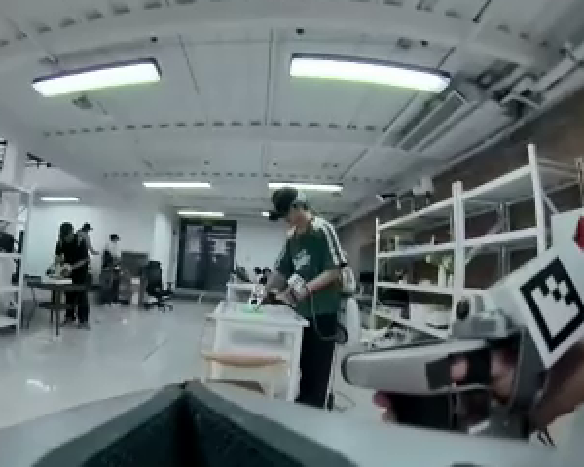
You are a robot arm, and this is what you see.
**ok so the point at [78, 104] and the point at [435, 259], which one is further away from the camera in this shot
Tell me briefly.**
the point at [435, 259]

**Less than 80 centimeters between the lens and the point at [219, 24]? Reply YES or NO.**
NO

**What's the depth of the point at [65, 26] in this frame? Tell me briefly.**
Approximately 158 centimeters.

**Give the depth of the point at [401, 35] relative to the camera. Tell me briefly.**
That's 202 centimeters.

**Could you tell me how far apart the point at [78, 104] and the point at [435, 259] really are? Tell me briefly.**
About 413 centimeters.

